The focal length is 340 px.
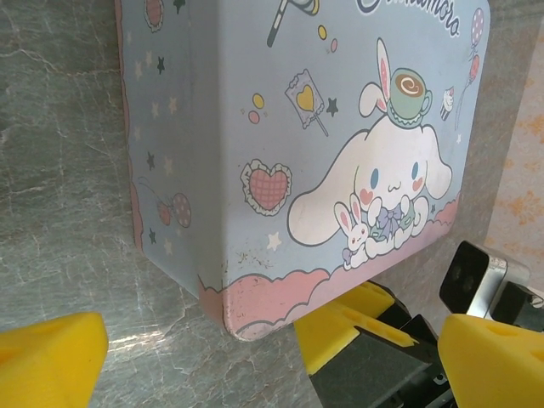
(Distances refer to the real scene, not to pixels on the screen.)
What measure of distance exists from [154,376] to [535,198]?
64.9 cm

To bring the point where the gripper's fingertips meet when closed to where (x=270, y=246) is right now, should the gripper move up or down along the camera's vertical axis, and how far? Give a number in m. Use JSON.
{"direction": "up", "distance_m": 0.022}

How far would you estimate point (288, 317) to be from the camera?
0.369ft

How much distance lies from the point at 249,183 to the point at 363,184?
0.180 ft

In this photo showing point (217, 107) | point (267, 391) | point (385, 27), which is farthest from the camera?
point (267, 391)

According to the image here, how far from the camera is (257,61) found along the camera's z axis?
8.5cm

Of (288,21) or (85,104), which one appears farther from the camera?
(85,104)

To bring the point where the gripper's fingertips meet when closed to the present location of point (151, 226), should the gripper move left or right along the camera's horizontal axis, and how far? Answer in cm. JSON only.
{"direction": "left", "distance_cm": 4.6}

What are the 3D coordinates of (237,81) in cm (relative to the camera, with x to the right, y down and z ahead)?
(-0.8, -3.1, 8.3)

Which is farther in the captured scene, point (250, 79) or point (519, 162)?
point (519, 162)

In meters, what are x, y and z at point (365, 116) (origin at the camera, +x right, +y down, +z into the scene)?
(0.035, -0.032, 0.119)

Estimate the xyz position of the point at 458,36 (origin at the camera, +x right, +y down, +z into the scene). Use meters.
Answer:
(0.088, -0.077, 0.152)

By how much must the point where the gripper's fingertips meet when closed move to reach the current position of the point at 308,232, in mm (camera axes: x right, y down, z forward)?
(12, -26, 17)

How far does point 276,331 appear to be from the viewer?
231 mm

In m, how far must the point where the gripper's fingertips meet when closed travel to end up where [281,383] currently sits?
0.184

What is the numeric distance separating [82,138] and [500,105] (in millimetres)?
529

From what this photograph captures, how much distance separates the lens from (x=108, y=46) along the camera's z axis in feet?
0.415

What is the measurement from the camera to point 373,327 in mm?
169

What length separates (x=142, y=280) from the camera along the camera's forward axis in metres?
0.156

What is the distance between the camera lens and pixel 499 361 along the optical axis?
0.071 metres

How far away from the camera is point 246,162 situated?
89 mm

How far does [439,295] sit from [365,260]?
0.105 metres

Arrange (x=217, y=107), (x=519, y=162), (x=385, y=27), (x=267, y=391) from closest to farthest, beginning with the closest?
1. (x=217, y=107)
2. (x=385, y=27)
3. (x=267, y=391)
4. (x=519, y=162)

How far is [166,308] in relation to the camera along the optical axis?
0.168 meters

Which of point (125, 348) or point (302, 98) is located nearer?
point (302, 98)

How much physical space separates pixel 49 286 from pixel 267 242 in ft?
0.305

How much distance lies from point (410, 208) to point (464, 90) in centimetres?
7.0
